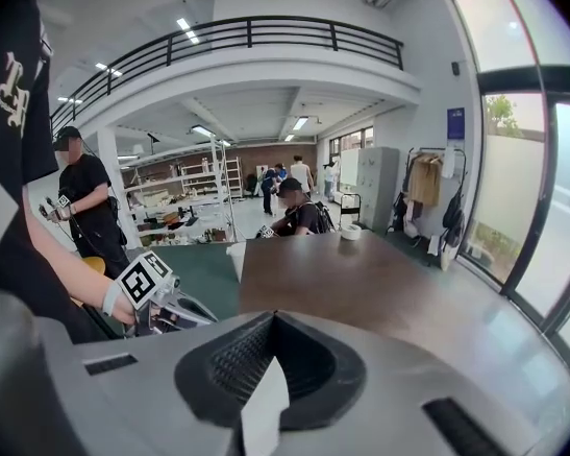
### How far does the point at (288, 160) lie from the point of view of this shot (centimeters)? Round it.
Around 547 cm.

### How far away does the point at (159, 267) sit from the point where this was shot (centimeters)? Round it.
Around 23 cm.

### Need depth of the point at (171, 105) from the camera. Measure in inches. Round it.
Around 90 in.

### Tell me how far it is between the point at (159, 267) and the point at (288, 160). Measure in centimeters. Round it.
Around 583 cm.

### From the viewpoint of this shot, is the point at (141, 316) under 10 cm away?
No.

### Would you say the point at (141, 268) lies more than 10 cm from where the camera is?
Yes.

